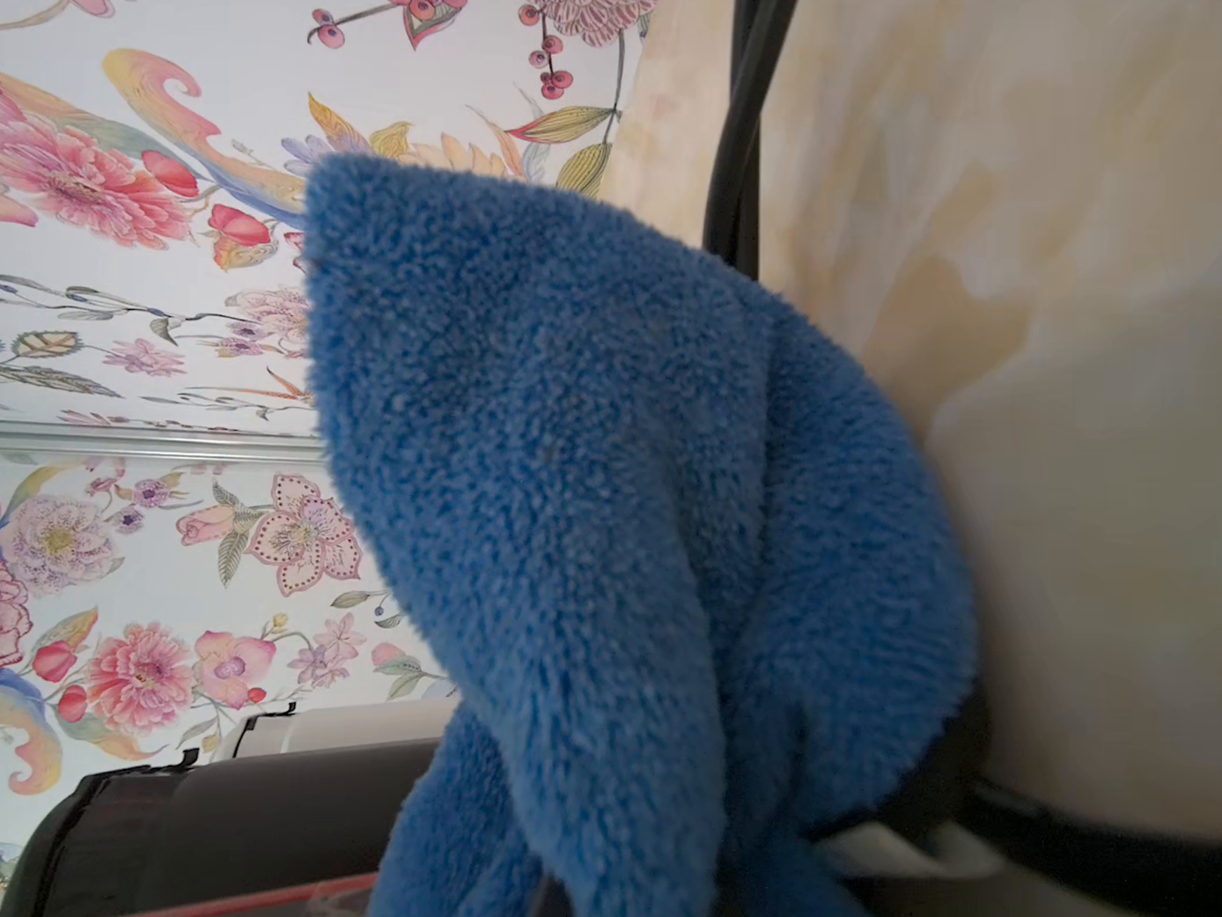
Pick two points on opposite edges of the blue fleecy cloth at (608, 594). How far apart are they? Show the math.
Physical span ~ 7.7 cm
Edges: (393, 594), (973, 594)
Apparent span = 973 - 393 = 580 px
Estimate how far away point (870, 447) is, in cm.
8.2
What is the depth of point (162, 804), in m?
0.25
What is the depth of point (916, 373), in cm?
9.7
